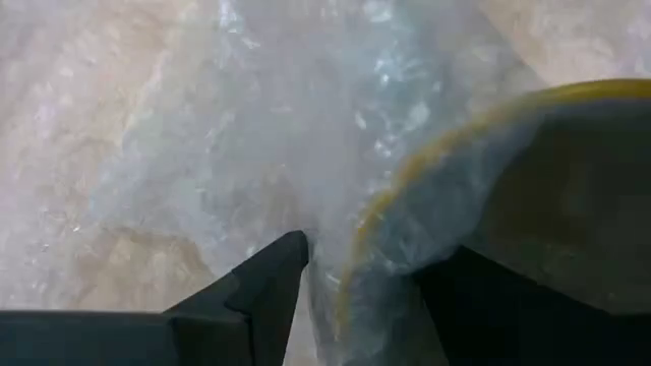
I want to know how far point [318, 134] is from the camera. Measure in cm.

14.1 centimetres

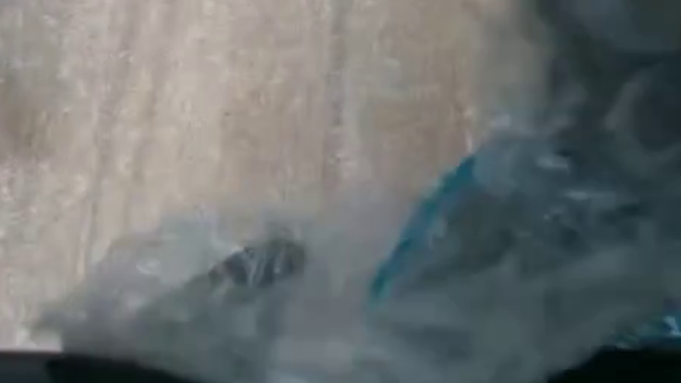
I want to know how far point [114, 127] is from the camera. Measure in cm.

16.7 centimetres

